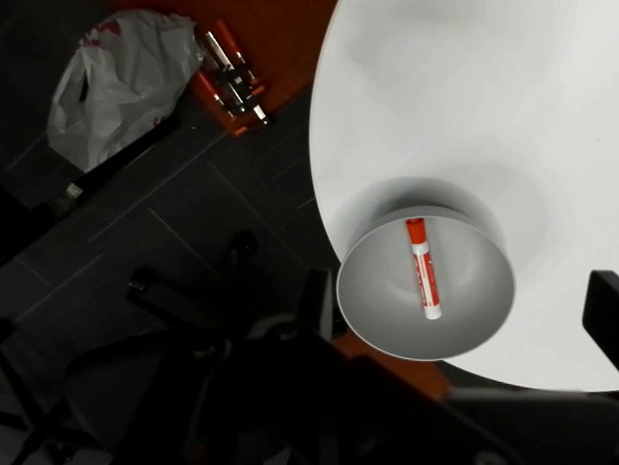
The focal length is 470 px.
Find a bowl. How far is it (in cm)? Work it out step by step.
Position in the image: (467, 323)
Edges: (364, 234), (487, 340)
Size in the image = sqrt((487 - 364)^2 + (340 - 234)^2) = 162 px
Actual size: about 16.6 cm
Depth = focal length * actual size / size in the image = 470 * 16.6 / 162 = 48.2 cm
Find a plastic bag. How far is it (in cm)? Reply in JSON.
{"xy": [125, 84], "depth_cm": 91.7}
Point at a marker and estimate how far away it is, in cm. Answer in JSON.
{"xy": [425, 270], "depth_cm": 50.1}
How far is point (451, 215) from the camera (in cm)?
42.1
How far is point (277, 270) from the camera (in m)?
1.404
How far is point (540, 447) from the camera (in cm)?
8.2
